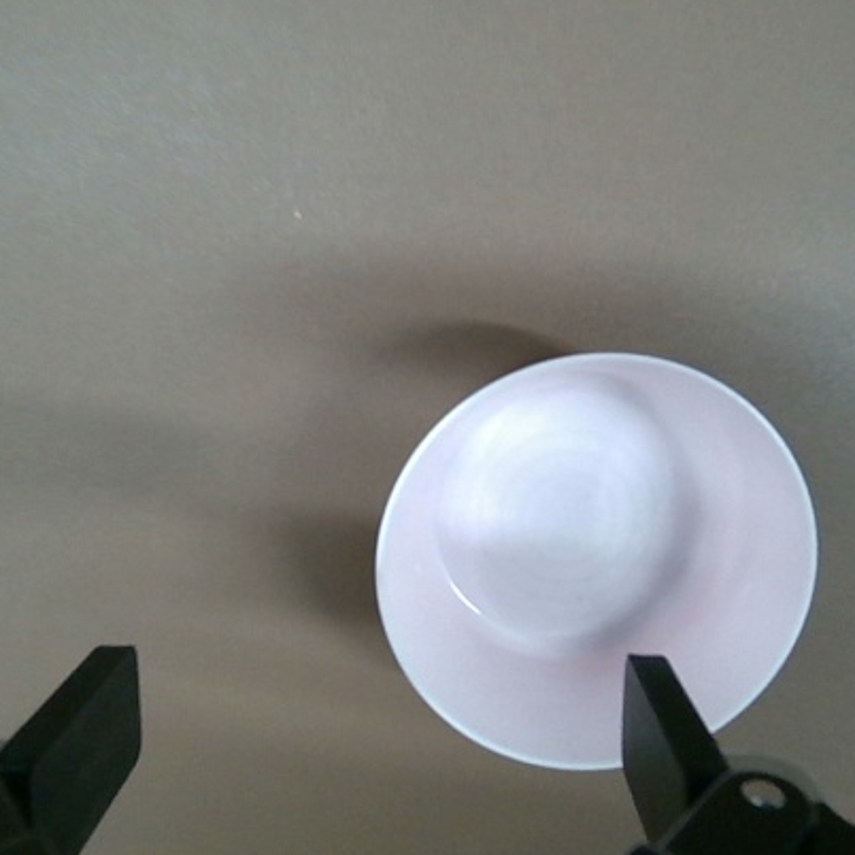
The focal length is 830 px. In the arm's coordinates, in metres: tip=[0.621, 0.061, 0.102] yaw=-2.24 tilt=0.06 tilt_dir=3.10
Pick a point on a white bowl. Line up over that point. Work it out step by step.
White bowl: pixel (605, 509)
Spot straight below the gripper: (389, 567)
Offset right in the image ≈ 0.069 m
Offset up in the image ≈ 0.010 m
Image right, in the arm's axes = (cos(yaw), sin(yaw)) = (cos(-2.24), sin(-2.24)) = (-0.620, -0.784)
Image up, in the arm's axes = (-sin(yaw), cos(yaw)) = (0.784, -0.620)
Move = offset right × image right + offset up × image up = 0.069 × (-0.620, -0.784) + 0.010 × (0.784, -0.620) = (-0.035, -0.060) m
Target = tip + move = (0.621, 0.061) + (-0.035, -0.060) = (0.586, 0.001) m
Distance to move = √((-0.035)² + (-0.060)²) = 0.069 m
Lined up already (within 0.02 m)? 0.069 ≥ 0.02, so no
